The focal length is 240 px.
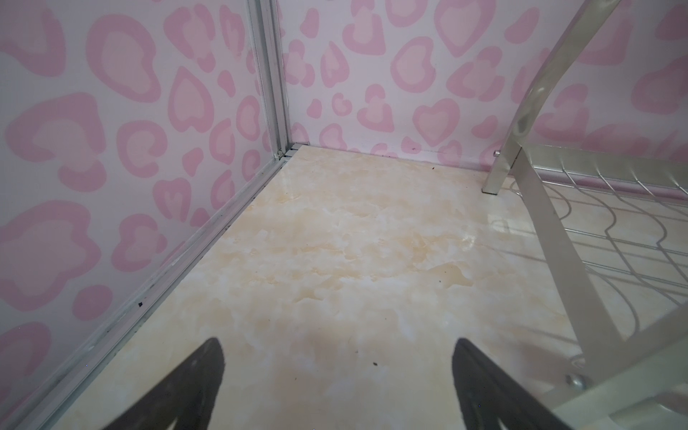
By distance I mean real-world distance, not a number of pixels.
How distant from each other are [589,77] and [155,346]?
0.58m

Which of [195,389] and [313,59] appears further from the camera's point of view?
[313,59]

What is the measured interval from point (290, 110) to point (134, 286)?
14.65 inches

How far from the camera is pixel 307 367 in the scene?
0.620 ft

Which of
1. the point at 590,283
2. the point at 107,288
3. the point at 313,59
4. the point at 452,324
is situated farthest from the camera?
the point at 313,59

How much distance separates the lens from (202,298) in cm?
23.2

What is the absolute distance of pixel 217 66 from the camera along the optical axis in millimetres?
343

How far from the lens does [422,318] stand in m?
0.22

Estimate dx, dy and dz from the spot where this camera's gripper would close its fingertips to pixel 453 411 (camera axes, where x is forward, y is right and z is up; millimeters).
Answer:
(74, 84, -77)

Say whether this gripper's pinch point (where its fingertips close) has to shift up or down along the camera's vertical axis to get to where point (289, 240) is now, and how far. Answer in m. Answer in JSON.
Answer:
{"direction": "up", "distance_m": 0.022}

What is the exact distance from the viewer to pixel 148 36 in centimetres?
25.4

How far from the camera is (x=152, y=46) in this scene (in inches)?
10.25

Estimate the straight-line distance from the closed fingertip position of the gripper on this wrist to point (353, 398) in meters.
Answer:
0.11

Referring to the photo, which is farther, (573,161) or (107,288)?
(573,161)

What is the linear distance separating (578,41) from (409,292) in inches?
10.27

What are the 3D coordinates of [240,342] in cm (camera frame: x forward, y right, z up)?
(20.3, -7.9, -10.0)

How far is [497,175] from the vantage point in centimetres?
33.1

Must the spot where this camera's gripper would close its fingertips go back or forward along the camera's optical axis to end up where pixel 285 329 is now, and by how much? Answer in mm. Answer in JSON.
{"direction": "forward", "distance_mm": 116}

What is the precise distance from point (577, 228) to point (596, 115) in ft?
0.56

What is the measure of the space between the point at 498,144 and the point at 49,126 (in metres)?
0.55

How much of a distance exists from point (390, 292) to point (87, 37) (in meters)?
0.35

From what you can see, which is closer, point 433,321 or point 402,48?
point 433,321

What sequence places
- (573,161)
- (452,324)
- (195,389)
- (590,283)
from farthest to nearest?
(573,161)
(452,324)
(590,283)
(195,389)

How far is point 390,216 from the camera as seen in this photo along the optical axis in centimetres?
31.9

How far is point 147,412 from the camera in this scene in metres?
0.06

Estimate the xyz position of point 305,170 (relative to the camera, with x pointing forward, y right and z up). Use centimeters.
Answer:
(40.5, -4.9, 7.0)

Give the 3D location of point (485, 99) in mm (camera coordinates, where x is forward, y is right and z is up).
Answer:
(372, 233, 168)
